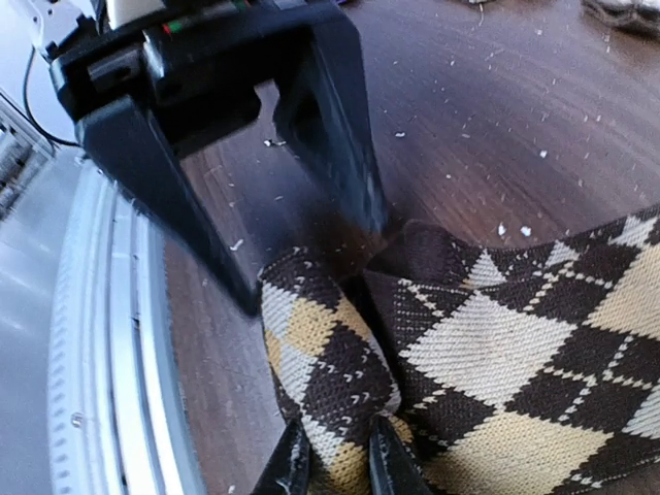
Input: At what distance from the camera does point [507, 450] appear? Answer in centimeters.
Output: Maybe 7.6 centimeters.
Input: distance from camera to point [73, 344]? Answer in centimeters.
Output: Roughly 19.6 centimeters from the viewpoint.
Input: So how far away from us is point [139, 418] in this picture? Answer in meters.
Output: It's about 0.146 meters away.
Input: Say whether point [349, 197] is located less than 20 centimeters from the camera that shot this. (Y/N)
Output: Y
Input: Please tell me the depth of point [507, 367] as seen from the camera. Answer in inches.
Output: 3.5 inches.
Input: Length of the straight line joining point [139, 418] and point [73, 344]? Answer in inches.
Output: They're about 4.0 inches apart.
